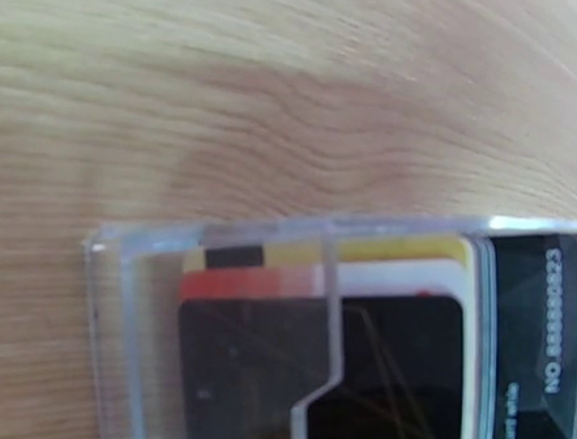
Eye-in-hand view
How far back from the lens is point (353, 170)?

It's roughly 0.15 m from the lens.

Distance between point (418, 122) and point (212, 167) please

It comes to 0.09 m.

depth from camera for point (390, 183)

Roughly 0.16 m from the viewpoint.

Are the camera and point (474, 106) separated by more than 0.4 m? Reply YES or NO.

NO

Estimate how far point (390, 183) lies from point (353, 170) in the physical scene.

It comes to 0.02 m.

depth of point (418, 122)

Roughly 0.18 m.

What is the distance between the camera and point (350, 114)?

Estimated at 0.15 m.

